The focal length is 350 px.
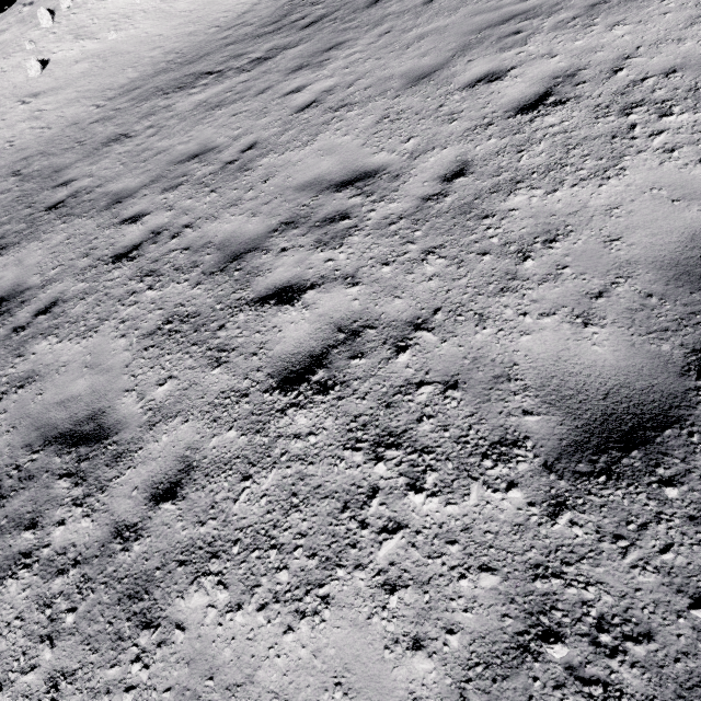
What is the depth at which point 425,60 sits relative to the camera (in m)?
5.75

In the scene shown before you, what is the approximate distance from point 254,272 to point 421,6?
25.9ft

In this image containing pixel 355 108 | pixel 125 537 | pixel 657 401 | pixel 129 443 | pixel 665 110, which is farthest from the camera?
pixel 355 108

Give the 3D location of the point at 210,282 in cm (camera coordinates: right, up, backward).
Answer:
(-166, 81, -417)

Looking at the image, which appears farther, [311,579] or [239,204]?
[239,204]

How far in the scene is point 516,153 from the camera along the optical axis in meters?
3.71

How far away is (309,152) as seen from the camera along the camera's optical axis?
5.30 metres

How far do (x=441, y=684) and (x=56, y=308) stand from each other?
6072mm

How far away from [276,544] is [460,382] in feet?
5.37

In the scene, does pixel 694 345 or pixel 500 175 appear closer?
pixel 694 345

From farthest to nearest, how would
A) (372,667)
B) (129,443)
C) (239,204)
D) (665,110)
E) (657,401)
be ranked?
(239,204)
(665,110)
(129,443)
(657,401)
(372,667)

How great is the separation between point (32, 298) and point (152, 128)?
5.87 meters

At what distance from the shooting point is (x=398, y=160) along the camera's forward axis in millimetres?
4387

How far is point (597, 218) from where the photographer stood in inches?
115

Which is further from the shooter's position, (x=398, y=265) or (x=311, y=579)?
(x=398, y=265)

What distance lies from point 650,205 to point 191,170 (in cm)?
684

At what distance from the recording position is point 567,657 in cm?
157

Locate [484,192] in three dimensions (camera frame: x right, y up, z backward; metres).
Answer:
(1.36, 1.61, -3.56)

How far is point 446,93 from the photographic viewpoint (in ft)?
16.0

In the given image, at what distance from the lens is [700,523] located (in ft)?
5.49

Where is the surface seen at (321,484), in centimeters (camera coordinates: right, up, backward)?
(-20, -91, -238)

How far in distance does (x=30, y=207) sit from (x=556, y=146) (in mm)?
10331

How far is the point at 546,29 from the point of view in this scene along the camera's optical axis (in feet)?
16.1
